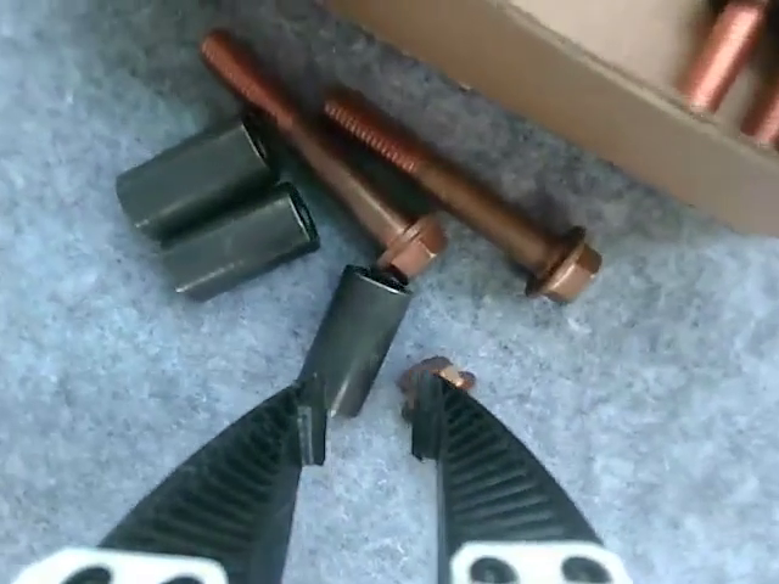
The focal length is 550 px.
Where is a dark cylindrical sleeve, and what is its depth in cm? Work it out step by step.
Position in the image: (356, 335)
Edge pixels: (321, 325), (386, 353)
Span in pixels = sqrt((386 - 321)**2 + (353 - 325)**2) = 71 px
Real span ~ 1.8 cm
Depth = focal length * real span / span in pixels = 550 * 1.8 / 71 = 13.9 cm
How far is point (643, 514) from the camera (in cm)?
14.9
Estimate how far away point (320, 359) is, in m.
0.135
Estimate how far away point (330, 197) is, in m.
0.142
